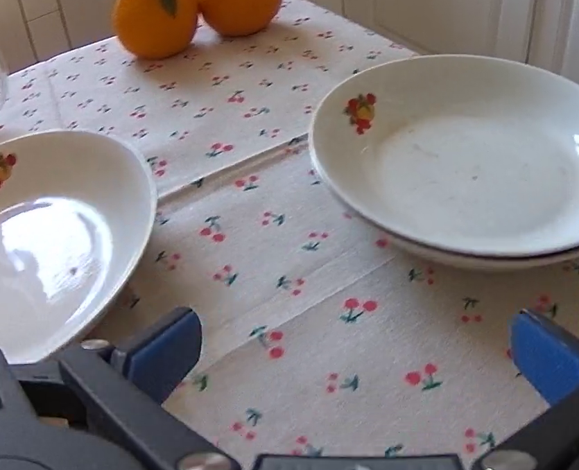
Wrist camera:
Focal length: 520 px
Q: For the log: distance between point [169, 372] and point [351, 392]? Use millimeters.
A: Roughly 95 millimeters in a straight line.
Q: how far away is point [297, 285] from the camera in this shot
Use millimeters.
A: I'd say 240 millimeters.
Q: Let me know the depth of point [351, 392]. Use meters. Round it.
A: 0.20 meters, roughly.
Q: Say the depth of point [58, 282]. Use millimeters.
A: The camera is 252 millimeters from point [58, 282].
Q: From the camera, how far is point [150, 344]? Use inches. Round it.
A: I'd estimate 5 inches.
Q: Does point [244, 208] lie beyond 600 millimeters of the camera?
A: Nope
